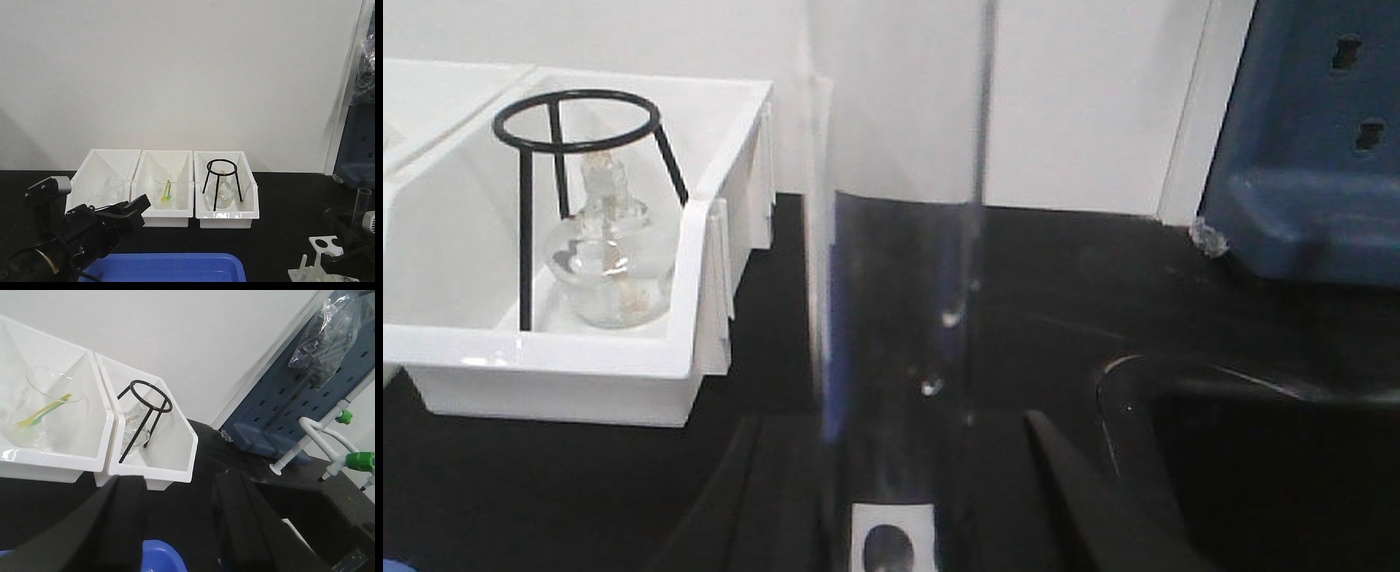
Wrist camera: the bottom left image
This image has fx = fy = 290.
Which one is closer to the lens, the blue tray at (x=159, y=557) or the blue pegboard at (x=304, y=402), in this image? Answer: the blue tray
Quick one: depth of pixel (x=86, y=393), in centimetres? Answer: The camera is 43.8 centimetres from pixel (x=86, y=393).
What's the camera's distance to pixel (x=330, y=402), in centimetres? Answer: 98.3 centimetres from the camera.
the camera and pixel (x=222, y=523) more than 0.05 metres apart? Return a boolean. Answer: true
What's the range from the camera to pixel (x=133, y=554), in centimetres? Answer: Roughly 7.2 centimetres.
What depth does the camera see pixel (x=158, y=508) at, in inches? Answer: Roughly 18.6 inches from the viewpoint.
